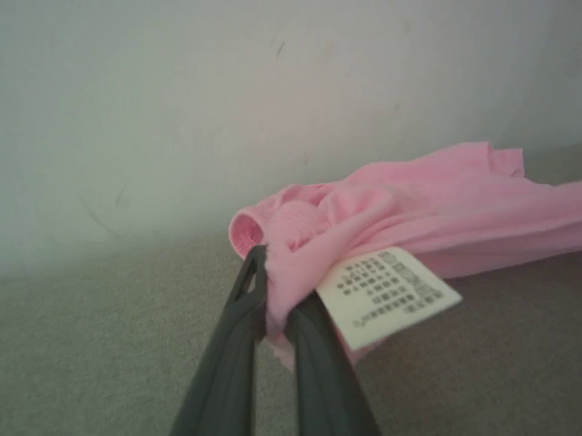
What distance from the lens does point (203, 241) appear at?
0.280 m

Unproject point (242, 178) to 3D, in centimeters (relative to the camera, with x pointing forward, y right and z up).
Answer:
(37.5, -6.1, 4.9)

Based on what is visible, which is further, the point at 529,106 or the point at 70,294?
the point at 529,106

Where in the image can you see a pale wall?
[140,109]

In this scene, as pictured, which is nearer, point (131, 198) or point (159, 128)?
point (159, 128)

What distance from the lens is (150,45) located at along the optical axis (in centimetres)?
25.3

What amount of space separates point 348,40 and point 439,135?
8.03 inches

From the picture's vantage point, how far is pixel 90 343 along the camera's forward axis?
0.198 meters

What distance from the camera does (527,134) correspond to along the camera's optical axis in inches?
18.35

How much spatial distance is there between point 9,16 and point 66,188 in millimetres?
166

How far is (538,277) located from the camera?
0.699 feet

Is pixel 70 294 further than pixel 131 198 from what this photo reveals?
No

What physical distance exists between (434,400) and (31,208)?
0.414 m

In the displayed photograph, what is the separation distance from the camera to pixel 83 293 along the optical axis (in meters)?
0.237

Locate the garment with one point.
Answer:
(443, 206)

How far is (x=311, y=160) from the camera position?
15.15 inches

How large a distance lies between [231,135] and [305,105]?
91 millimetres

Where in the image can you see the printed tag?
(390, 294)

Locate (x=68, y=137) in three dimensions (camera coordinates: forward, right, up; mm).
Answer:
(283, -220, 80)

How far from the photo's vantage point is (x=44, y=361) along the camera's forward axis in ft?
0.619
